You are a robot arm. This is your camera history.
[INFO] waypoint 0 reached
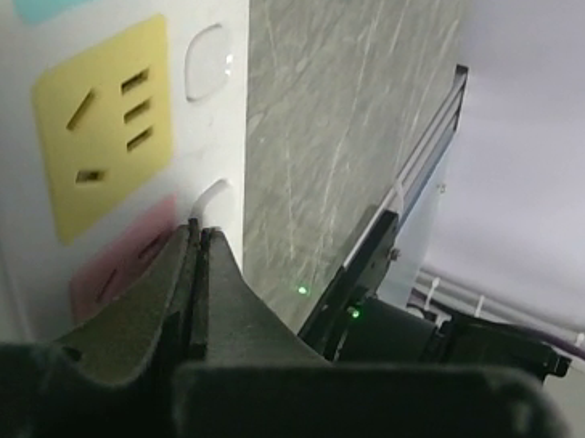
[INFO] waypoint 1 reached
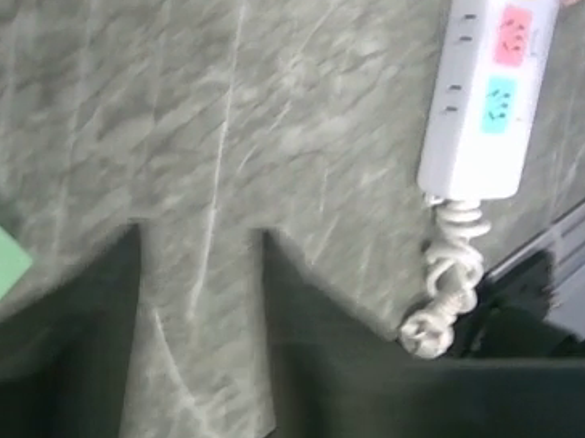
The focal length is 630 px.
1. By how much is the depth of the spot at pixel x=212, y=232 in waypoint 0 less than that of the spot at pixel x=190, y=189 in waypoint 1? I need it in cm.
15.4
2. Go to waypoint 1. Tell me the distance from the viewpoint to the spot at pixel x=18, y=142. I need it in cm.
23.0
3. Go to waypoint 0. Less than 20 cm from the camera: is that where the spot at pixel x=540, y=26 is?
No
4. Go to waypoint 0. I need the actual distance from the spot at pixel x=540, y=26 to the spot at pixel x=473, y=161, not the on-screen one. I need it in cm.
17.1
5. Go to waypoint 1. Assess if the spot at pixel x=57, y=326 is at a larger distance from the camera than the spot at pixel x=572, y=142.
No
